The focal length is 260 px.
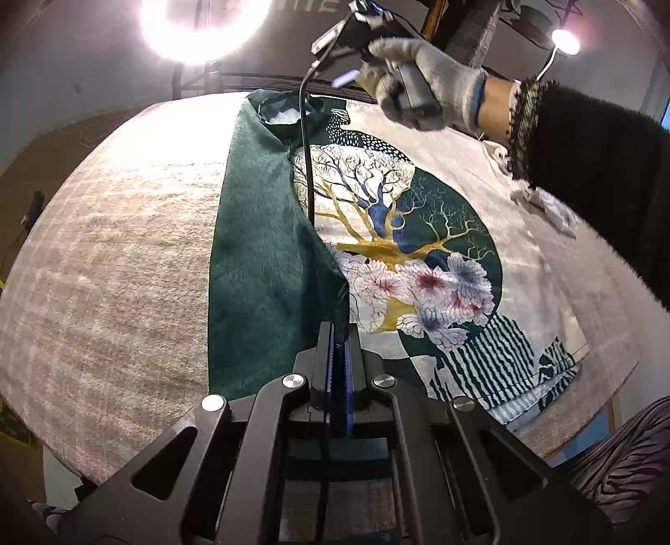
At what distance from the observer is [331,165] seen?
286 millimetres

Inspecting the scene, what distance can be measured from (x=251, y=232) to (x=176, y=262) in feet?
0.224

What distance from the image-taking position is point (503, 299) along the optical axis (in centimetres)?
21.4

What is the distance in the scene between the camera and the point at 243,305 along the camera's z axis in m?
0.168

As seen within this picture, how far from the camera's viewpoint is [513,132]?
0.155 metres

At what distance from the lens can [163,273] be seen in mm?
170

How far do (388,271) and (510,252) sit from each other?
181 millimetres

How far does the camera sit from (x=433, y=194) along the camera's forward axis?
0.961 ft

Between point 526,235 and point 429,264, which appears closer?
point 429,264

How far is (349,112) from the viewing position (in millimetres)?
415

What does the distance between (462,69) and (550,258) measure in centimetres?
29.5

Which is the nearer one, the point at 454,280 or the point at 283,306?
the point at 283,306

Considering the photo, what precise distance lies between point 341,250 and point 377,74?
197 mm

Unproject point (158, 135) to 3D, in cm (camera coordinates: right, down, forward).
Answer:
(-28.7, -21.8, 30.3)

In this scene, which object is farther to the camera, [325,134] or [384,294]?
[325,134]

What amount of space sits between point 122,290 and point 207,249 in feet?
0.273

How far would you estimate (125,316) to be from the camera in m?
0.143

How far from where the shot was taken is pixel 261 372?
142 mm

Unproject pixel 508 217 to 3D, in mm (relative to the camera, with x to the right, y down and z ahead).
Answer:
(249, -74, 305)

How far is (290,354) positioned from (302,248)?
0.271 feet

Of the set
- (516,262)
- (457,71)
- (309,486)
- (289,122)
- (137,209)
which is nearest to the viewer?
(309,486)

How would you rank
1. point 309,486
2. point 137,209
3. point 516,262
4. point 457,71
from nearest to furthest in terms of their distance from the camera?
1. point 309,486
2. point 457,71
3. point 137,209
4. point 516,262

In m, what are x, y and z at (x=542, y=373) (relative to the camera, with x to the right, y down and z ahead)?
(0.196, 0.099, 0.170)
